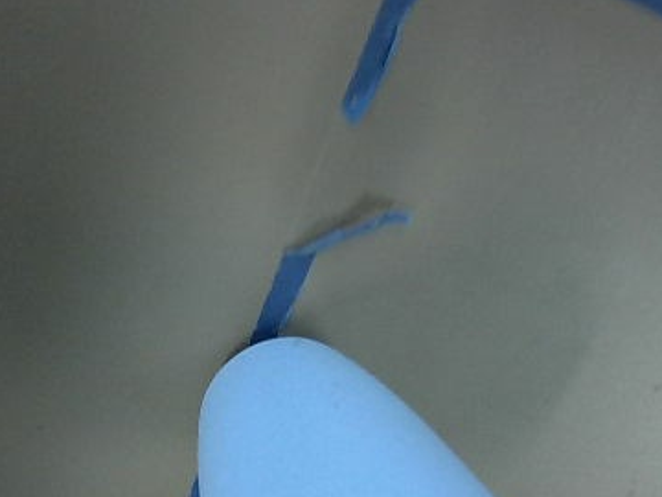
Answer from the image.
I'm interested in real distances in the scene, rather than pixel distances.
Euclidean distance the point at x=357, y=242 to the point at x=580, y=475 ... 0.134 m
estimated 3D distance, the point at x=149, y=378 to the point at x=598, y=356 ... 0.158 m
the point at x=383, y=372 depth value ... 0.292 m
